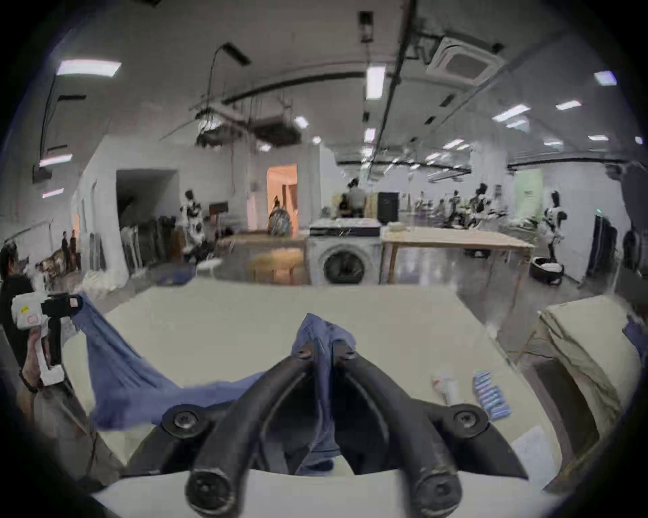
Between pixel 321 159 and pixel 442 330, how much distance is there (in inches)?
254.28

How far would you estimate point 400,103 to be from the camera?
17.850 ft

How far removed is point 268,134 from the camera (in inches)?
191.31

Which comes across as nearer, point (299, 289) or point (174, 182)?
point (299, 289)

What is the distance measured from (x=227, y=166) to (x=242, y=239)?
17.912ft

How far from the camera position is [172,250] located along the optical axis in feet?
13.151

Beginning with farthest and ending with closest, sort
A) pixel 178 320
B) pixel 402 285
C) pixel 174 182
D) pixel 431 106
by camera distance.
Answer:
pixel 431 106
pixel 174 182
pixel 402 285
pixel 178 320

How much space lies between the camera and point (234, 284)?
1180mm

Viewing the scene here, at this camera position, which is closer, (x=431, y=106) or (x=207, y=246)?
(x=207, y=246)

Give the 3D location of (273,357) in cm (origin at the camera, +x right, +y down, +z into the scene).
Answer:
(-17.3, 33.6, 58.6)

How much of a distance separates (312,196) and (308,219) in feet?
2.655

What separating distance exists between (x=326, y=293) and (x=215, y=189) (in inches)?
236.00

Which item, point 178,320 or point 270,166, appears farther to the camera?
point 270,166

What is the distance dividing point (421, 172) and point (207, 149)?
8.219 meters

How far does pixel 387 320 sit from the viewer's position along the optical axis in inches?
29.73

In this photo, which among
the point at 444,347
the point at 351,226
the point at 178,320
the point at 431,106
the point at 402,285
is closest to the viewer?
the point at 444,347

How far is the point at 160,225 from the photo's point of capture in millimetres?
3736

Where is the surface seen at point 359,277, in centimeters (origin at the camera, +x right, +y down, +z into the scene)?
(31.2, 16.0, 163.6)

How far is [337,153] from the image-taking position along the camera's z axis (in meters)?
7.777

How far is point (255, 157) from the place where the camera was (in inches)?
236.06

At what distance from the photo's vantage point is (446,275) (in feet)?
8.586

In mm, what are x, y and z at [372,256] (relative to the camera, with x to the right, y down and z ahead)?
(392, -19, 1529)

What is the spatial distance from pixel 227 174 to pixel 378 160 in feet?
19.972
